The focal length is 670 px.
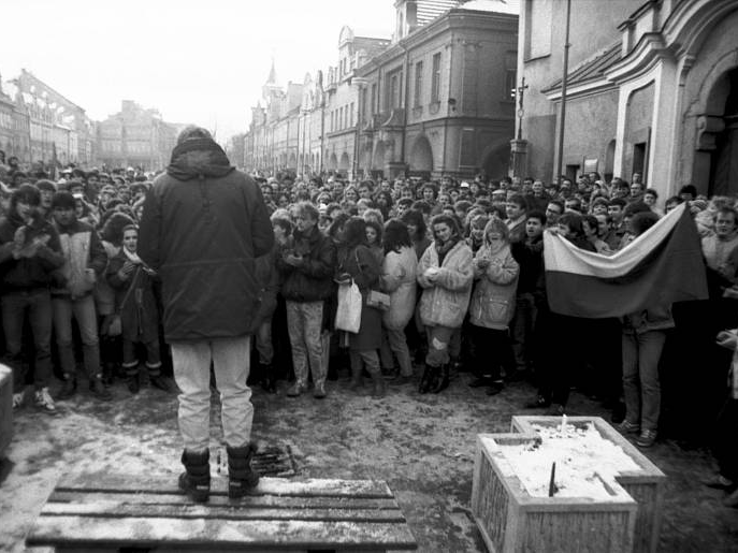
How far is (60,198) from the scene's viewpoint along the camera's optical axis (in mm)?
6740

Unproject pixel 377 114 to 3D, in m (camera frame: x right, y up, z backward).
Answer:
(0.52, 9.72, -39.97)

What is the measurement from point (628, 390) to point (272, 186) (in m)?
10.0

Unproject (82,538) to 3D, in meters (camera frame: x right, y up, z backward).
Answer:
(-1.43, -1.30, -3.33)

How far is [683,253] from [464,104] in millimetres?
25895

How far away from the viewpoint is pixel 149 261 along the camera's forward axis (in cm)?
395

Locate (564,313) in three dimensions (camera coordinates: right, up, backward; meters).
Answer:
(1.88, -0.35, -6.41)

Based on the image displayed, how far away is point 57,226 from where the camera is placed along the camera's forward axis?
680 centimetres

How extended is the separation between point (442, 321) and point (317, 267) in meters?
1.52

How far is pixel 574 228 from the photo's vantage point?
22.7 feet

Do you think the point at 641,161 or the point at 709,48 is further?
the point at 641,161

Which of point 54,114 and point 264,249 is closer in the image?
point 264,249

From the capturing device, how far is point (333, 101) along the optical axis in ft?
184

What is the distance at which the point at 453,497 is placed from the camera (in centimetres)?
518

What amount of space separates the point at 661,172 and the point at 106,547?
44.9ft

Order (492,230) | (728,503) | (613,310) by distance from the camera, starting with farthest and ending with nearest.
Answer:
(492,230)
(613,310)
(728,503)

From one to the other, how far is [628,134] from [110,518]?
1614cm

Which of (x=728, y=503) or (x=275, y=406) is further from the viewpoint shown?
(x=275, y=406)

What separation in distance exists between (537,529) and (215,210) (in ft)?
8.52

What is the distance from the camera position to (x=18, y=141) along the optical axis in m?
4.62

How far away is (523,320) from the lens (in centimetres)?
808

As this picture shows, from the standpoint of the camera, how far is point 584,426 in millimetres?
5240

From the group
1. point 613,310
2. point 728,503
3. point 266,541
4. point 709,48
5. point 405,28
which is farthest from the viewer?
point 405,28
